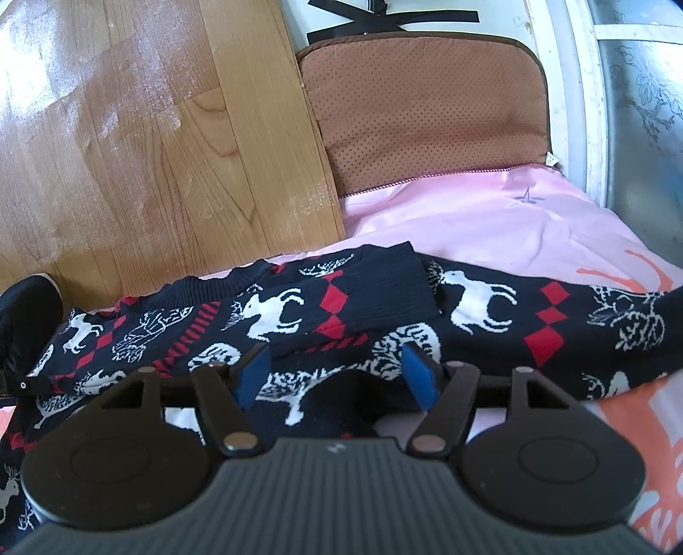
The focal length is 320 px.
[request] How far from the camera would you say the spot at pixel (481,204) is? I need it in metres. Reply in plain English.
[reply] The camera sees the spot at pixel (481,204) at a depth of 0.318 metres.
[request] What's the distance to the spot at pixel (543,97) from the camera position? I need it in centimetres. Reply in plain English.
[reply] The estimated depth of the spot at pixel (543,97) from the camera is 27.6 centimetres.
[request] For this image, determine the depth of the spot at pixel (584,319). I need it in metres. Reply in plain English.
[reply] Along the camera's viewing axis, the spot at pixel (584,319) is 0.156 metres out.
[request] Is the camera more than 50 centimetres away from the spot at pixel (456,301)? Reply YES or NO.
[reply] NO
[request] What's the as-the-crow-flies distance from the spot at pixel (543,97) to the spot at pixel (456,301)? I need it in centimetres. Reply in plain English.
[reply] Between the spot at pixel (543,97) and the spot at pixel (456,301), the distance is 30.9 centimetres.
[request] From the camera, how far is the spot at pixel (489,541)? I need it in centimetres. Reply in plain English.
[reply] The range from the camera to the spot at pixel (489,541) is 3.5 centimetres.
